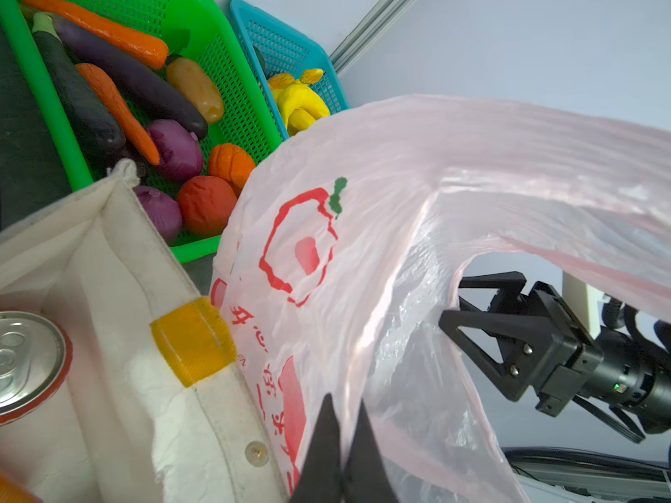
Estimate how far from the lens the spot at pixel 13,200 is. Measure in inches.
10.6 inches.
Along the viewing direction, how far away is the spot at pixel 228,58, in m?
0.431 metres.
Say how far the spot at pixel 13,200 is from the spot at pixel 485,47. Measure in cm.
74.2 centimetres.
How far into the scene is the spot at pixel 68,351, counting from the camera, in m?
0.189 metres.
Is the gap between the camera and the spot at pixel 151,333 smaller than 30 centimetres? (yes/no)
Yes.
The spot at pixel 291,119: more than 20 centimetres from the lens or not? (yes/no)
Yes.
